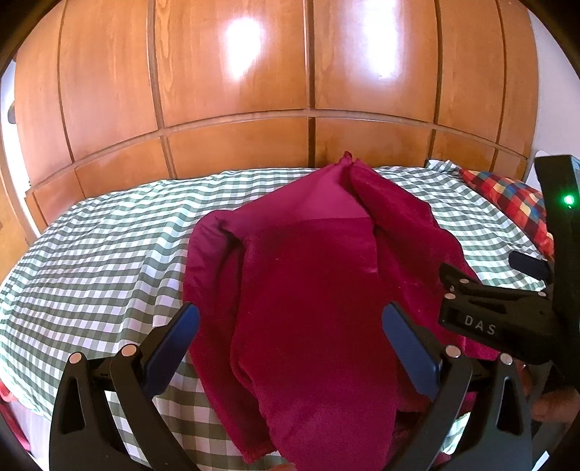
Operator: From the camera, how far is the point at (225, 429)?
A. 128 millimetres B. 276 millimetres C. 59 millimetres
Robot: A
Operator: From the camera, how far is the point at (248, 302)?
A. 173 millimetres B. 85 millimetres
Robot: A
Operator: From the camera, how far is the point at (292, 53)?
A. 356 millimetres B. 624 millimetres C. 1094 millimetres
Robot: A
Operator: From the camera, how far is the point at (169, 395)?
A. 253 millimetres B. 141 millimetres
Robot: B
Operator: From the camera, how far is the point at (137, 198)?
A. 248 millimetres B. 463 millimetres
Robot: B
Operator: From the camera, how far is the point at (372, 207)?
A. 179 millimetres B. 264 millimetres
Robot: B
